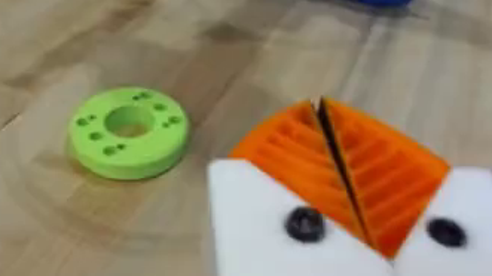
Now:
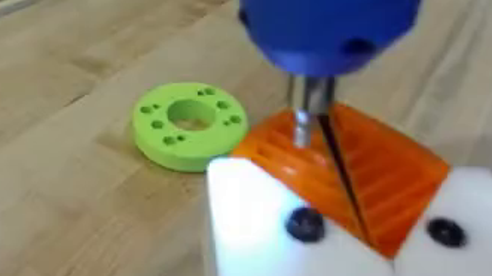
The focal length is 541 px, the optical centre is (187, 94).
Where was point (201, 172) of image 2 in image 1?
[146, 179]
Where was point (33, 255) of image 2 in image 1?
out of view
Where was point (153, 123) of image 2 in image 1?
[92, 135]
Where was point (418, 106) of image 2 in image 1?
[350, 83]
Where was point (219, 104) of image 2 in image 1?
[156, 107]
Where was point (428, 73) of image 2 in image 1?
[358, 48]
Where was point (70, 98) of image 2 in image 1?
[3, 120]
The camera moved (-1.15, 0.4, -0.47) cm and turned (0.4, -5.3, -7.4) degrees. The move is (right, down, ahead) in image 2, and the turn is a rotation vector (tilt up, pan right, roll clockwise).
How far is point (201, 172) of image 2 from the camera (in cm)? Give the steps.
In image 1: (146, 179)
Lens distortion: small
Without the rotation = (146, 179) rotated by (-0.4, 5.3, 7.4) degrees = (185, 180)
Disparity in x = 185 - 201 = -16 px
Pixels from centre = 185 - 187 = -2 px
Depth = (focal length * move right - pixels from centre * move ahead) / disparity = (541 * (-1.15) - (-2) * (-0.47)) / (-16) = (-622.15 - 0.94) / (-16) = -623.09 / (-16) = 38.9 cm
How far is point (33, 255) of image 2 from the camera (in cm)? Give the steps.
In image 1: out of view, so can't triangulate
Depth by eye ≈ 32.6 cm
